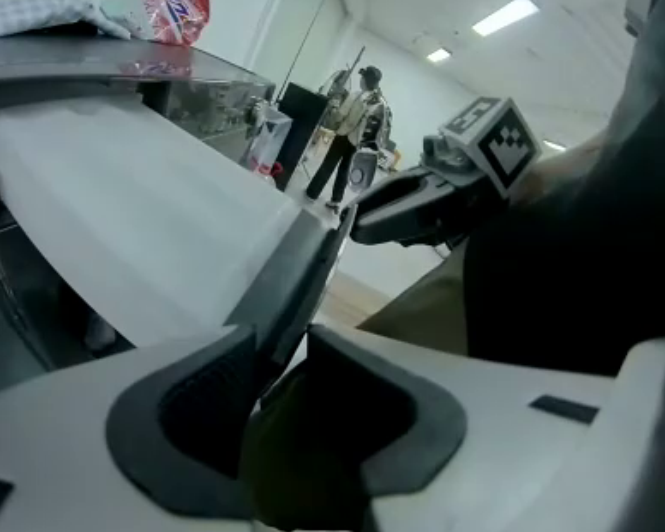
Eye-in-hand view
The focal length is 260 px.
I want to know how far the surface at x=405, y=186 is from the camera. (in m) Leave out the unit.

0.275

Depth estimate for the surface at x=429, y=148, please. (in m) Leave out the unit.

0.254

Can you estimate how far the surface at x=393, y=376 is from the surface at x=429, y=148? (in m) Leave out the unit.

0.248

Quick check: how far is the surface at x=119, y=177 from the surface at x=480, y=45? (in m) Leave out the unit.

4.707

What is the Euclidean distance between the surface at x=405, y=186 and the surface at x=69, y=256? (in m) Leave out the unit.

0.299

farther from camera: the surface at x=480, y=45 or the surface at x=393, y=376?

surface at x=480, y=45

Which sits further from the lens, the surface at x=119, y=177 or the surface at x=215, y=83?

surface at x=215, y=83

